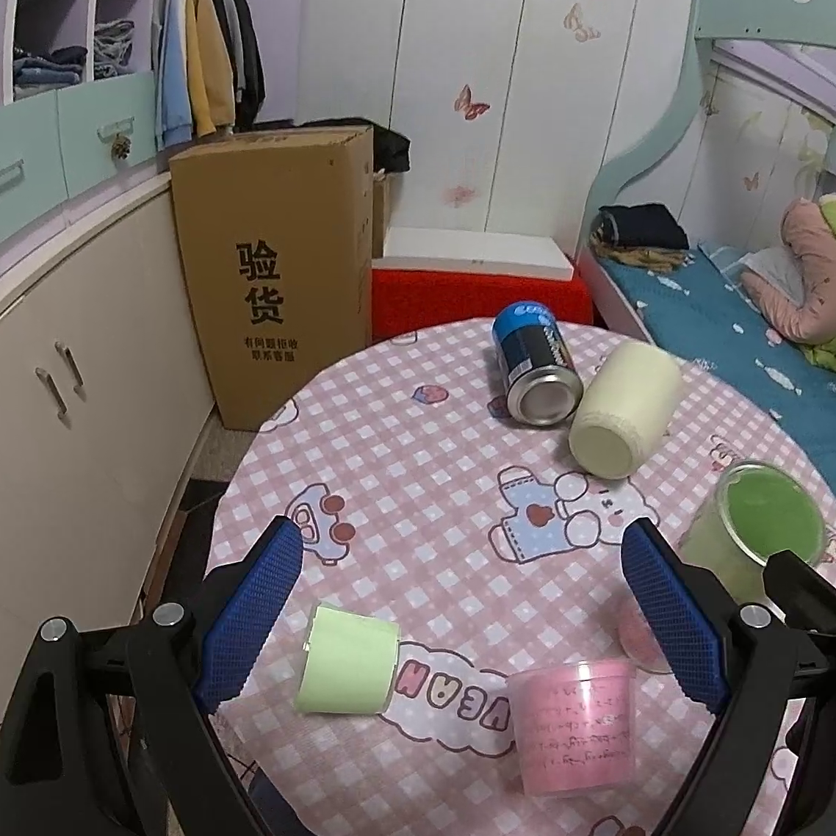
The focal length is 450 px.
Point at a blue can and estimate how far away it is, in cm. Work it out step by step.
Location: (544, 388)
Edge pixels: (501, 370), (570, 356)
Span in the image = √((570 - 501)² + (370 - 356)²) = 70 px
Physical span ≈ 5.9 cm
Distance = focal length × physical span / span in the image = 450 × 5.9 / 70 = 37.9 cm
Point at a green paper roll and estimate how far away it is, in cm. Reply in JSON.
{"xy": [349, 671], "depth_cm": 17.2}
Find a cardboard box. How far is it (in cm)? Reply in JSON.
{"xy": [381, 193], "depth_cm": 121.7}
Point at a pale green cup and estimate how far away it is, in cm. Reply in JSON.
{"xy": [757, 511], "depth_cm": 18.6}
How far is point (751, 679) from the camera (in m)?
0.053
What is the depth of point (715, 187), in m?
1.490
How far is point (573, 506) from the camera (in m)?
0.325
